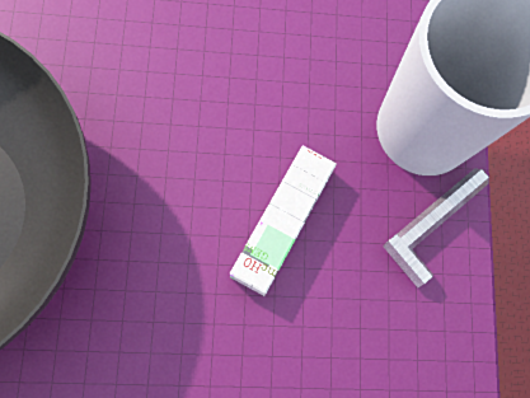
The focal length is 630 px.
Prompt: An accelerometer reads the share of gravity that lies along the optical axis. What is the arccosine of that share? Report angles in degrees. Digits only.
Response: 14

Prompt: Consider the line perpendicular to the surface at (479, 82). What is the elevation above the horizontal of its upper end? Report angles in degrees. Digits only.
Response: 3

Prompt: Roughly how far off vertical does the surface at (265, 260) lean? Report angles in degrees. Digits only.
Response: 90

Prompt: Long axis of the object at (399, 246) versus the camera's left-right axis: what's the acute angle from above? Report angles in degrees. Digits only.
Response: 39

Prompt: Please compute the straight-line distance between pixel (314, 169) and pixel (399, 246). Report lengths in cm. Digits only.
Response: 5.0

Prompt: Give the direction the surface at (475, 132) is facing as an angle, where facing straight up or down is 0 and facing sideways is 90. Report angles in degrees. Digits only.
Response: 87

